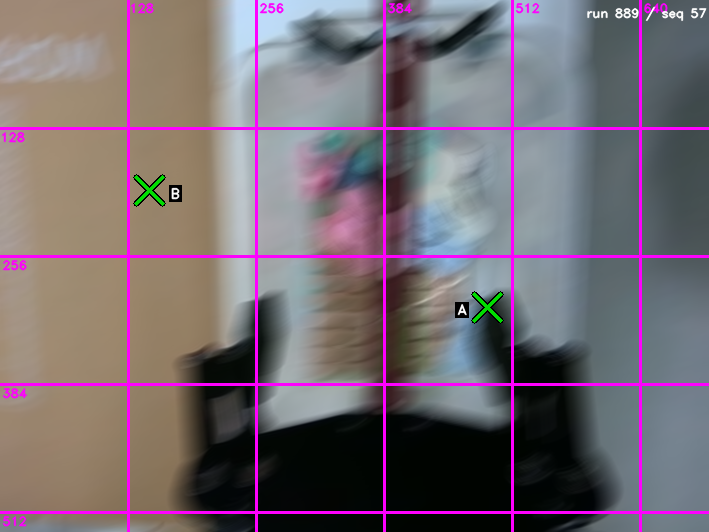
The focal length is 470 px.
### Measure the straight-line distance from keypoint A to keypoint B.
39.8 centimetres

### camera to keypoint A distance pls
17.1 centimetres

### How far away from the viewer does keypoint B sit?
46.4 centimetres

